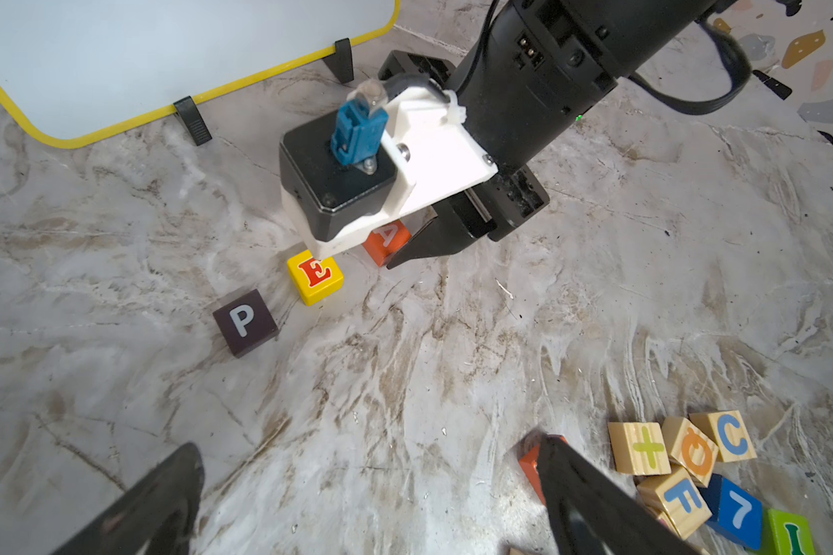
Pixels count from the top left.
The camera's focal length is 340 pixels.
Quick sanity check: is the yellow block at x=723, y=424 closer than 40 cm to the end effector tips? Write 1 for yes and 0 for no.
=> 1
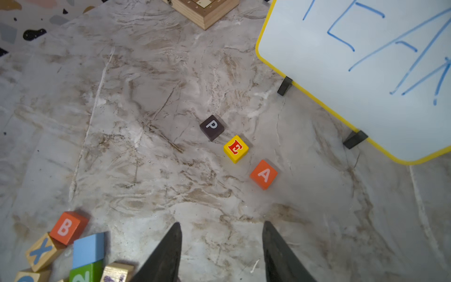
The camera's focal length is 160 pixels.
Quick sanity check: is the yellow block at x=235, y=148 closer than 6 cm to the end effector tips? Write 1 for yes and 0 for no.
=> 0
